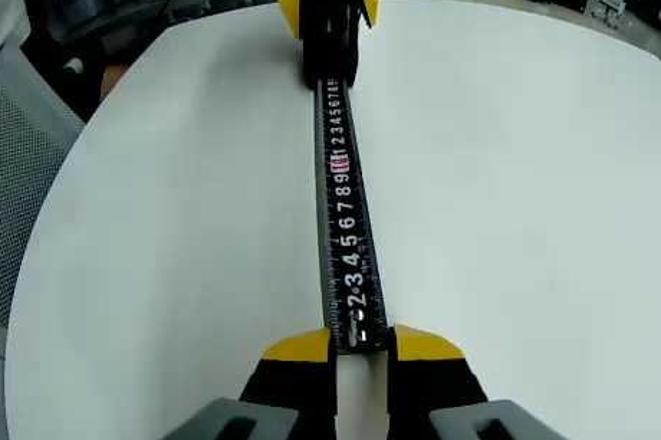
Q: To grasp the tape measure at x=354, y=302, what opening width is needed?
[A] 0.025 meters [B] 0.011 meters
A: [A]
